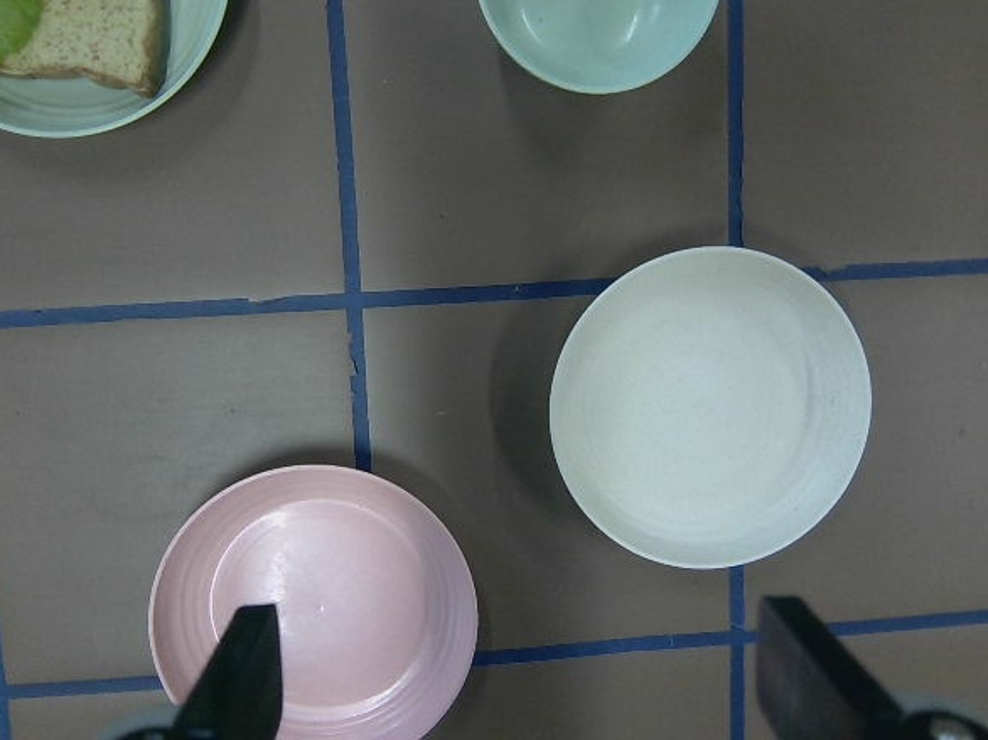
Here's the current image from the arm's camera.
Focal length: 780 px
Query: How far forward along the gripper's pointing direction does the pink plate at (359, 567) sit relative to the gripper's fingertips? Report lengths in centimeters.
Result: Around 33.8 cm.
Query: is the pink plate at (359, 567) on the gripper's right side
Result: No.
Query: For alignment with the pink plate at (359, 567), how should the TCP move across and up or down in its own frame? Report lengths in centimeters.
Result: 7.4 cm to the left, 12.9 cm down.
